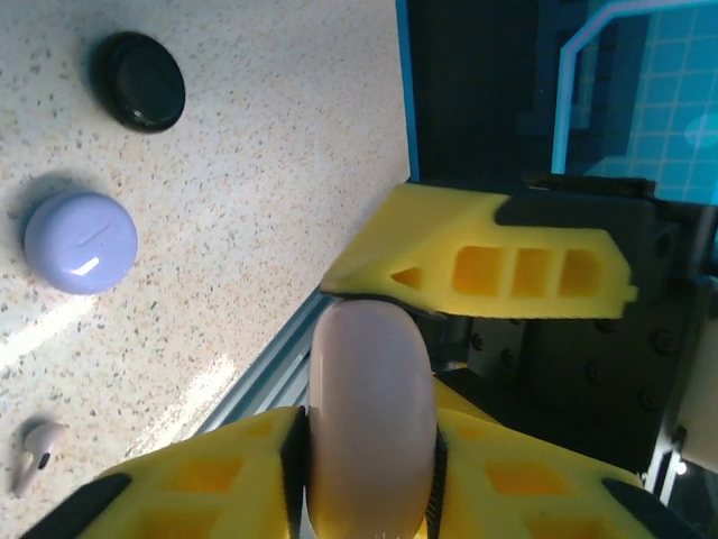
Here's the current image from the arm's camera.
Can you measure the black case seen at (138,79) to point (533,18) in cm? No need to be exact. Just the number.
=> 54
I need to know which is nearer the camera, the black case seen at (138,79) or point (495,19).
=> black case seen at (138,79)
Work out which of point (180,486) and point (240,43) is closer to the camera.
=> point (180,486)
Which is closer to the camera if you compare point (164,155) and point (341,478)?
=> point (341,478)
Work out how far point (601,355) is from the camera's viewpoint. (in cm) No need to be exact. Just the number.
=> 12
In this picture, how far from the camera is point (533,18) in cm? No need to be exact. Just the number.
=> 56
